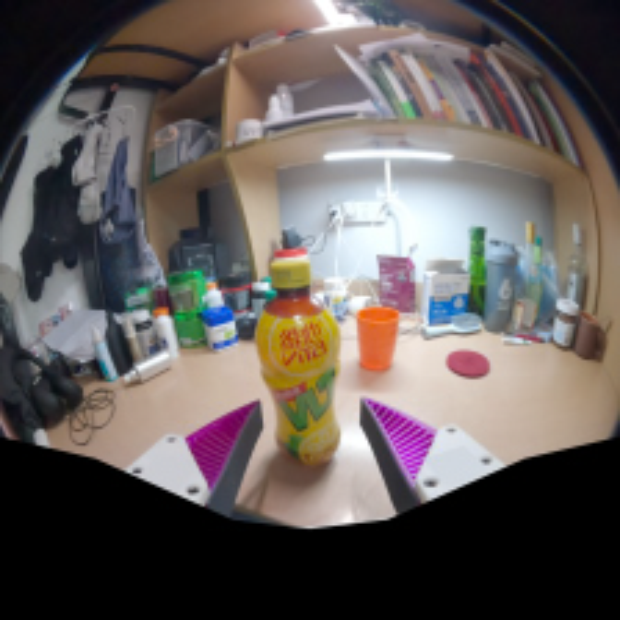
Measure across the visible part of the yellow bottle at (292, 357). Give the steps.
Actual size ≈ 6.0 cm
Edges: (258, 357), (339, 357)
Size in pixels = 339 − 258 = 81 px
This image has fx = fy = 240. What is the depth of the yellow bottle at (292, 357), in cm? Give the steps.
Distance from the camera = focal length × actual size / size in pixels = 240 × 6.0 / 81 = 17.8 cm
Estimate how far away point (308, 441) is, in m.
0.193
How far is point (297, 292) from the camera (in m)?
0.174
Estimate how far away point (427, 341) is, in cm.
47.6
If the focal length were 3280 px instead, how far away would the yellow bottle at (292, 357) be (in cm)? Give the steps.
Distance from the camera = focal length × actual size / size in pixels = 3280 × 6.0 / 81 = 243.0 cm
